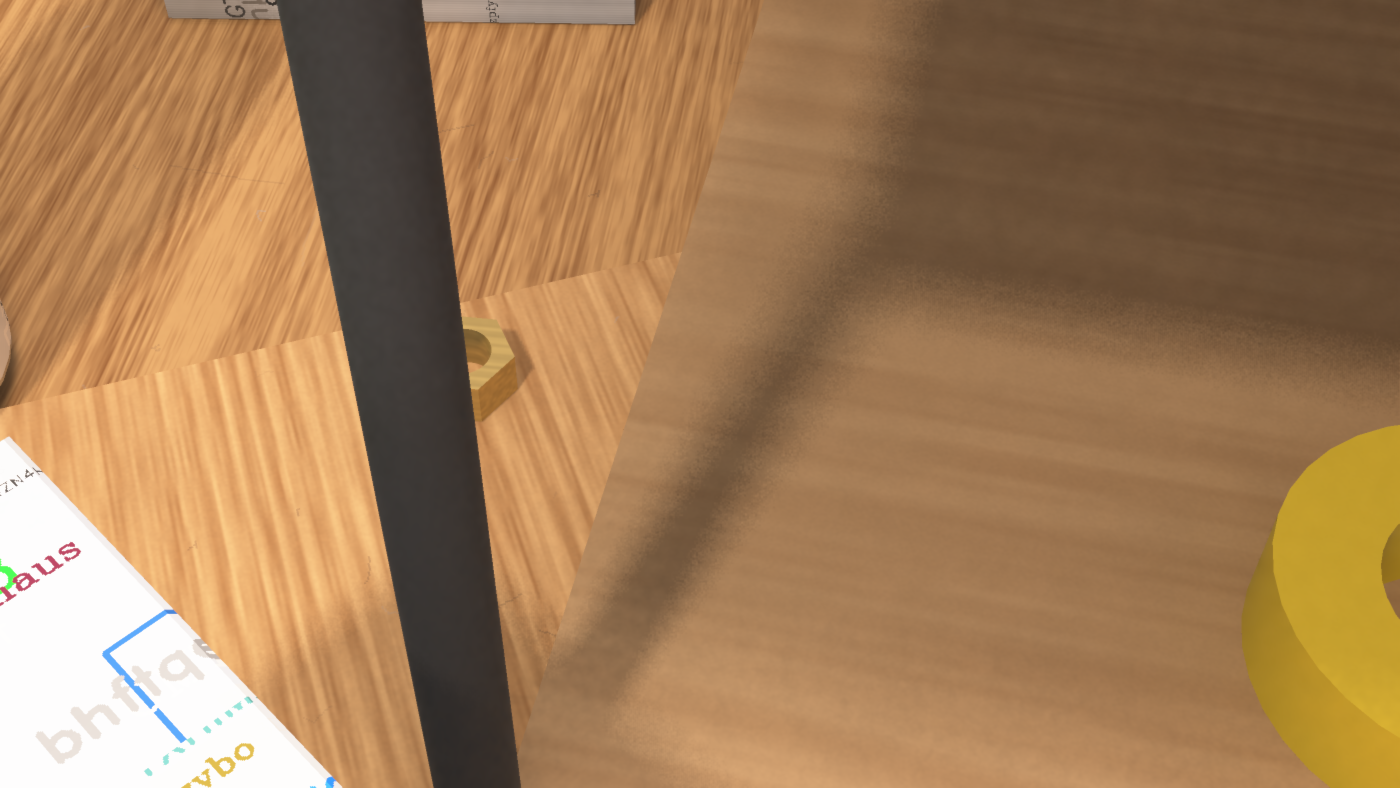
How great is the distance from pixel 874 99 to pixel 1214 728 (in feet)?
0.479

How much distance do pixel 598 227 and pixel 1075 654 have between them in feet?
0.408

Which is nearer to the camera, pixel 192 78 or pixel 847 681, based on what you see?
pixel 847 681

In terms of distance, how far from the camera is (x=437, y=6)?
1.237 ft

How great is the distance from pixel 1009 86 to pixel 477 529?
0.202 m

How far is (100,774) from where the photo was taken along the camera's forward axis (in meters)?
0.151

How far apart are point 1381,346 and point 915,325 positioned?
8.0 centimetres

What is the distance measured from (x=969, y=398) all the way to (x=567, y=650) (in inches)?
3.23

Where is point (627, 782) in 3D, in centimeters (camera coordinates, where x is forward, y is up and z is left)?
(25.5, -5.5, 1.0)

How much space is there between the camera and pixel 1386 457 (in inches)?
10.68

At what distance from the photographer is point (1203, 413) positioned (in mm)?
302

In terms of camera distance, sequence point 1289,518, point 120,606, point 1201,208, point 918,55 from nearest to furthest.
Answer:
point 120,606 → point 1289,518 → point 1201,208 → point 918,55

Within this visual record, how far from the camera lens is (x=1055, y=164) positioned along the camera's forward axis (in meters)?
0.342

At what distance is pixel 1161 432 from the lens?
299 mm

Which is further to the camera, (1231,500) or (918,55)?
(918,55)

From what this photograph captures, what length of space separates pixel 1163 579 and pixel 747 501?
0.215 feet

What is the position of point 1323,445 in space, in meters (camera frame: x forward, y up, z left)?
(0.298, -0.008, -0.102)

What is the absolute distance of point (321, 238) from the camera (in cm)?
33.8

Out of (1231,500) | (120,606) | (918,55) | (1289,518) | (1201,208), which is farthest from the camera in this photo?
(918,55)

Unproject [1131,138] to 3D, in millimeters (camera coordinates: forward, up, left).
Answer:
(348, 49, -83)

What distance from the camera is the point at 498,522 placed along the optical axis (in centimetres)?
29.2

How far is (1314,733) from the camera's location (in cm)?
25.3
